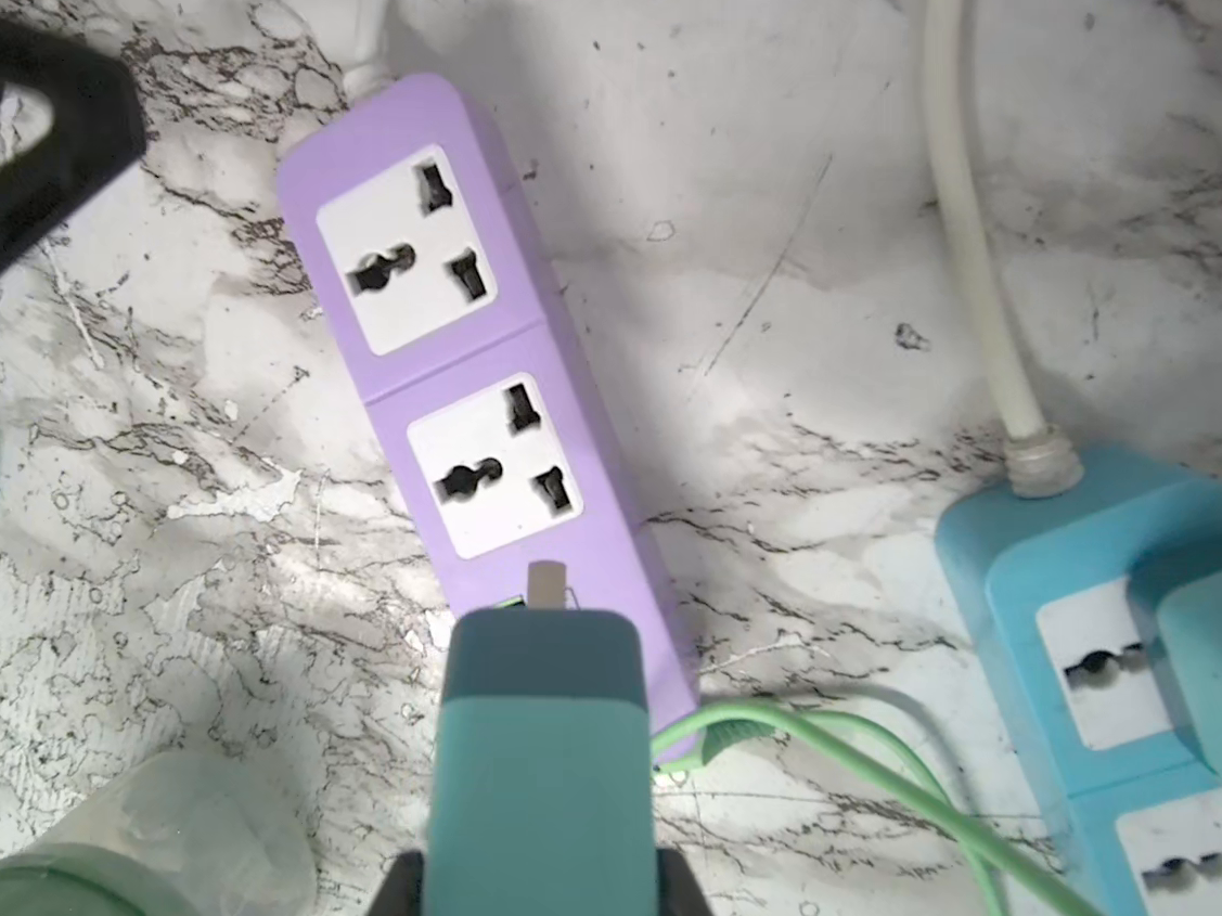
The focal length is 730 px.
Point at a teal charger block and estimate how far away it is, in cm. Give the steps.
Location: (537, 901)
Edges: (428, 839), (653, 839)
Apparent size = 653 - 428 = 225 px
True size: about 2.5 cm
Depth = focal length * true size / apparent size = 730 * 2.5 / 225 = 8.1 cm
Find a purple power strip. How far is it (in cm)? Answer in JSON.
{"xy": [515, 336], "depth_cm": 16.3}
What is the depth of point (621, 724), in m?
0.085
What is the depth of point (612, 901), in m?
0.077
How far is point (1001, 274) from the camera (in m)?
0.169
